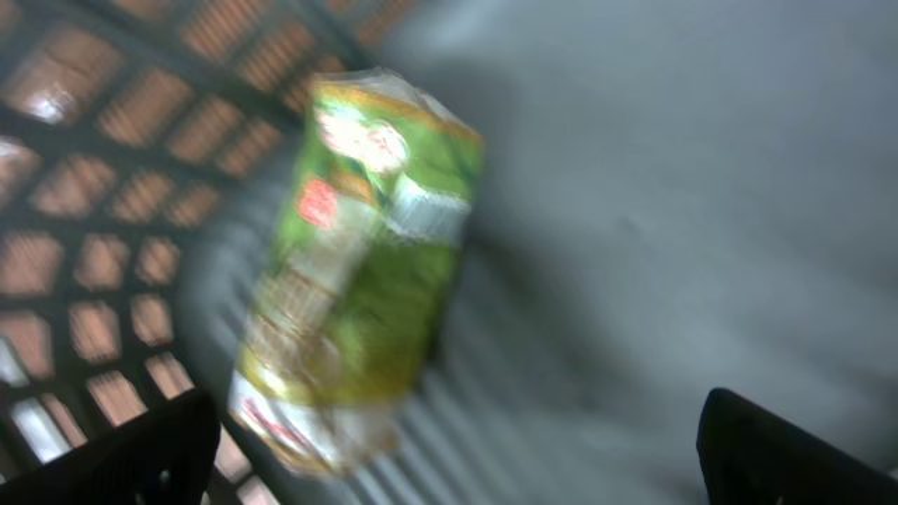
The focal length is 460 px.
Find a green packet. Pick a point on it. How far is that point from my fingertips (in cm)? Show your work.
Where the fingertips would meet: pixel (447, 415), depth ≈ 9.5 cm
Green packet: pixel (357, 279), depth ≈ 15.1 cm
Forward = object depth − fingertip depth = 15.1 − 9.5 = 5.6 cm
Right of the fingertips ≈ -3.0 cm
Down from the fingertips ≈ -2.5 cm
Straight-line distance = √(forward² + right² + down²) = √(5.6² + (-3.0)² + (-2.5)²) = 6.8 cm
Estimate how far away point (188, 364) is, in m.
0.196
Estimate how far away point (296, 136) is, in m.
0.189
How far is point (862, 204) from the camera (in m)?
0.160
